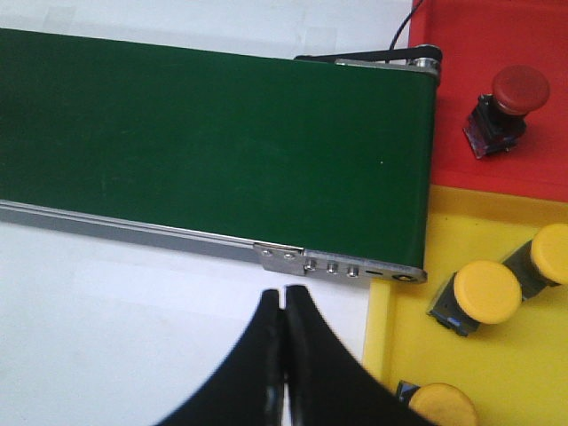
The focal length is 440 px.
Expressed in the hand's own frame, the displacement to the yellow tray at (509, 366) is 15.9 centimeters right, 14.8 centimeters down and 15.6 centimeters forward.
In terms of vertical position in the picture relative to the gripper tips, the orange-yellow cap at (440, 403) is further down.
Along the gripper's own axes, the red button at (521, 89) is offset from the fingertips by 16.4 centimeters right, 3.7 centimeters up and 22.1 centimeters forward.
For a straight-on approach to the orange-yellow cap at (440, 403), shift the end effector 8.4 centimeters right and 11.7 centimeters down.
